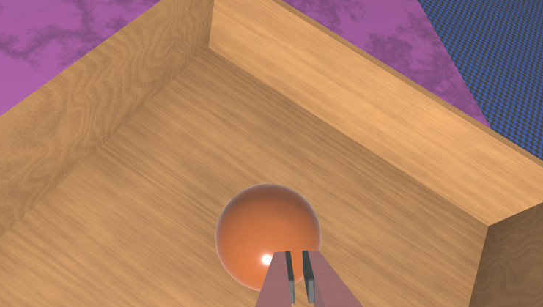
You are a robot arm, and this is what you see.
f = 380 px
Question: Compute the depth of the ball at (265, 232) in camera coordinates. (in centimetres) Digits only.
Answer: 20.5

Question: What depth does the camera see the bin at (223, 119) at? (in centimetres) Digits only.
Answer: 31.2

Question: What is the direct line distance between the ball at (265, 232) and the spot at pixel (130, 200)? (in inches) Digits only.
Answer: 4.4

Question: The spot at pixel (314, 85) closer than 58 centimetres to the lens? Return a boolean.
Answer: True

